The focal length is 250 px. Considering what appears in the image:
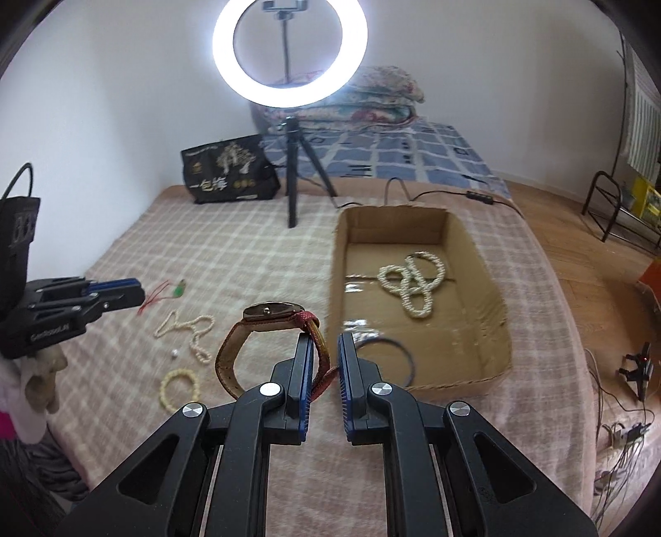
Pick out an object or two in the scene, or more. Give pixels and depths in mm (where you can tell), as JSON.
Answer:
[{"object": "wristwatch", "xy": [265, 326], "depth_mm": 123}, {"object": "small loose pearl", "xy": [174, 353], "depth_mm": 269}, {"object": "pearl strand", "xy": [188, 325]}, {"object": "looped pearl necklace", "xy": [413, 285]}, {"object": "yellowish bead bracelet", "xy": [180, 388]}, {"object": "thin dark bangle", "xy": [393, 355]}]

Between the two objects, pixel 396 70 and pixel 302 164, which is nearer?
pixel 302 164

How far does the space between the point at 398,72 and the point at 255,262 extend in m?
1.00

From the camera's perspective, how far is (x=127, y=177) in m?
0.51

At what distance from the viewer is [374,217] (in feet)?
1.19

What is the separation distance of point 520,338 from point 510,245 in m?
0.20

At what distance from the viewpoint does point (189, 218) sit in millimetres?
524

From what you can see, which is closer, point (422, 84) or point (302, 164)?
point (302, 164)

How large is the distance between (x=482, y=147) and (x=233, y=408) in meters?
1.78

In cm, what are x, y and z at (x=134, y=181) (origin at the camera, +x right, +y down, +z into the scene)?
(-53.9, -26.4, 53.1)

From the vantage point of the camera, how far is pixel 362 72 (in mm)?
812

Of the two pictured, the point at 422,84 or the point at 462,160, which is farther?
the point at 422,84

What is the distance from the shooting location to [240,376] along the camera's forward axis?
0.25 meters

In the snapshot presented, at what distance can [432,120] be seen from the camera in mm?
1247

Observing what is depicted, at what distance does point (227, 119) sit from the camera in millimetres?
865

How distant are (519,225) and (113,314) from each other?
773 mm

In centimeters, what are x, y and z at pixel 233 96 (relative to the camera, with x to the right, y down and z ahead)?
(-39.8, -77.6, 85.4)

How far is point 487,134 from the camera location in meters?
1.18
